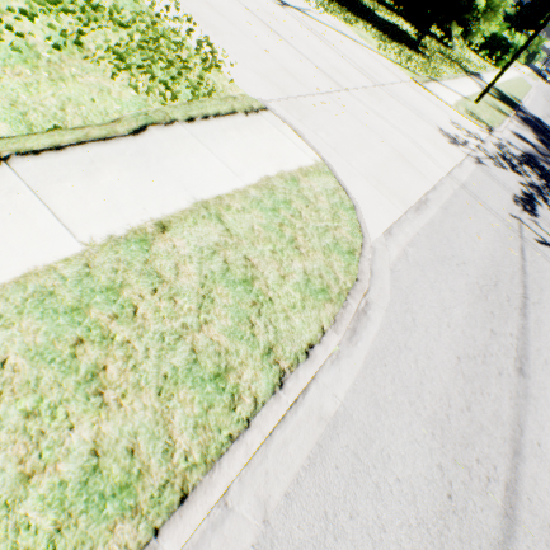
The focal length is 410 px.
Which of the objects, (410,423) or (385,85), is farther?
(385,85)

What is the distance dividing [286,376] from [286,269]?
1.26 meters

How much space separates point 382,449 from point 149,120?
446cm

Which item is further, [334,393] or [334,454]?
[334,393]

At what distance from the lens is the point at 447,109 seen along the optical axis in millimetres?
13618

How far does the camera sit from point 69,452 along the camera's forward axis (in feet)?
8.33

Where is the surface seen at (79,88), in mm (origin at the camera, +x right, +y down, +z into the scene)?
(-2352, -2269, 4876)

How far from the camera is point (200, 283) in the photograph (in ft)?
12.3

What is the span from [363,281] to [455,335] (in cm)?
150

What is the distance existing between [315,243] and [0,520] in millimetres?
3724

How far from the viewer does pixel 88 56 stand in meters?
5.29

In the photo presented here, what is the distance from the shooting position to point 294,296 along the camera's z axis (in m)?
4.23

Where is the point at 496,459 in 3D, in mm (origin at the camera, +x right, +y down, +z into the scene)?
(2319, 1909, 4286)

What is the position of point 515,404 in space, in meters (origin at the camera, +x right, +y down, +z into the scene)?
(2.97, 1.58, 5.00)

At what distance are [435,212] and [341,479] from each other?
5615 millimetres

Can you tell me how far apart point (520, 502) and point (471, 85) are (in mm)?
21274

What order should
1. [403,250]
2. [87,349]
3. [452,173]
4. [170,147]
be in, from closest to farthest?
1. [87,349]
2. [170,147]
3. [403,250]
4. [452,173]

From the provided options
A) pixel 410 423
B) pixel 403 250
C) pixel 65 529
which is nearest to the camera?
pixel 65 529

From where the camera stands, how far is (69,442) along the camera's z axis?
2568mm

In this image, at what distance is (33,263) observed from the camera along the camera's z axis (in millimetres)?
3156

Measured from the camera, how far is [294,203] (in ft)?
17.4

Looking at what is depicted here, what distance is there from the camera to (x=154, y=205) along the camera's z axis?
4115mm
